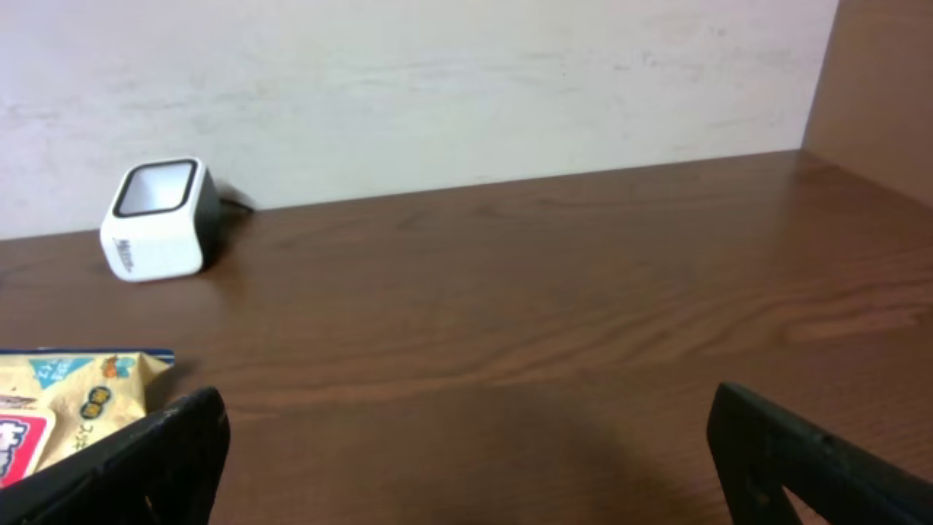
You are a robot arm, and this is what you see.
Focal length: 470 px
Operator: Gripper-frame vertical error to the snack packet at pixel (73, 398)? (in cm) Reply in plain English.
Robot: For the arm to point straight at the snack packet at pixel (73, 398), its up/down shift in the end effector's frame is 12.0 centimetres down.
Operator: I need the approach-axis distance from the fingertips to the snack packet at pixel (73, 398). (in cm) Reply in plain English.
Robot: Moving straight along its axis, the tool tip reaches the level of the snack packet at pixel (73, 398) after 14.7 centimetres.
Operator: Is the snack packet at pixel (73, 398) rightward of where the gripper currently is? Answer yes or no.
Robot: No.
